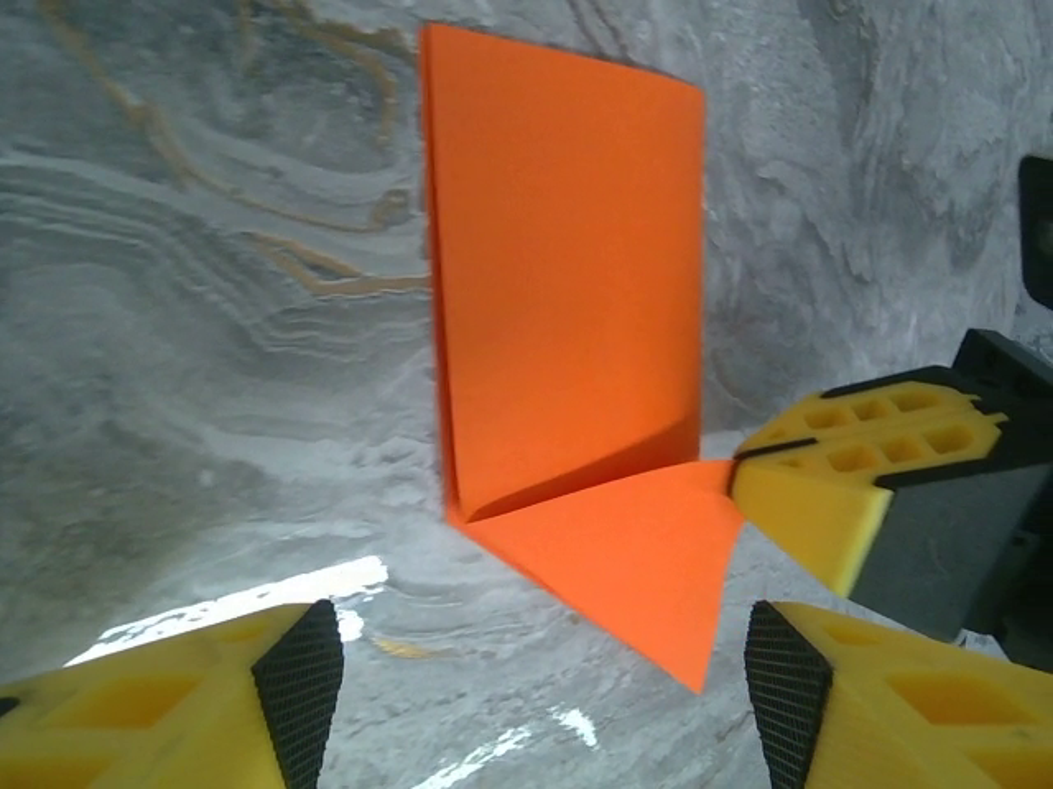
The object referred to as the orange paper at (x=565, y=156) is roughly 14.8 cm long.
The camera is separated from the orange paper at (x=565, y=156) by 14.7 cm.
